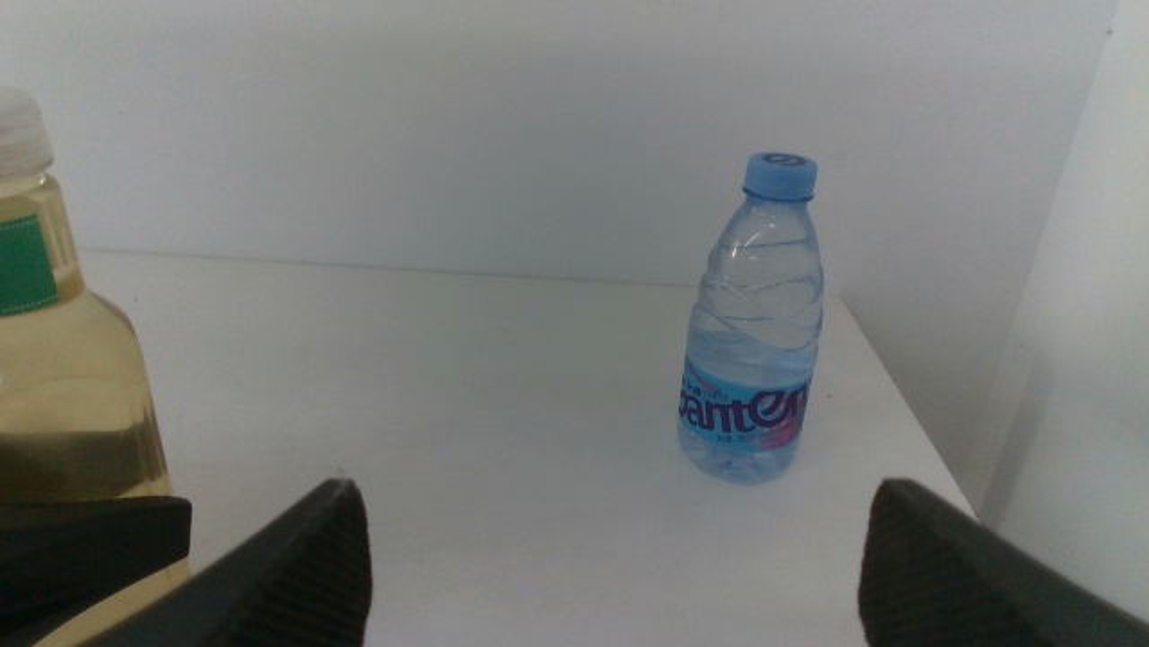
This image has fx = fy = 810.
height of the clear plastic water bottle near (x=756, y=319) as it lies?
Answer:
The clear plastic water bottle near (x=756, y=319) rises 160 mm from the table.
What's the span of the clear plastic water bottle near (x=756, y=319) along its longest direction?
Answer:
The longest visible dimension of the clear plastic water bottle near (x=756, y=319) is 161 mm.
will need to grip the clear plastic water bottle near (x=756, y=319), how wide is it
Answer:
The clear plastic water bottle near (x=756, y=319) has a width of 58 mm.
